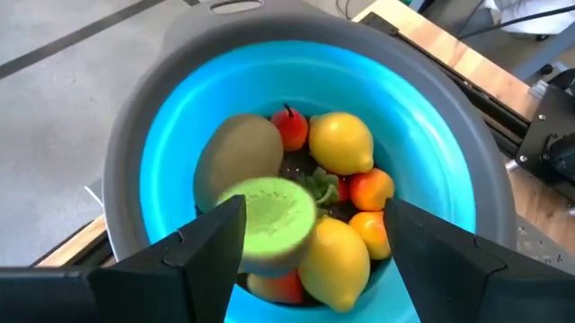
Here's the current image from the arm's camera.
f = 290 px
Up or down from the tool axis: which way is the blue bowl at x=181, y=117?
It's up.
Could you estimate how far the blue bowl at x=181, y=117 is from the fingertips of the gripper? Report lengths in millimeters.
My estimate: 102 mm.
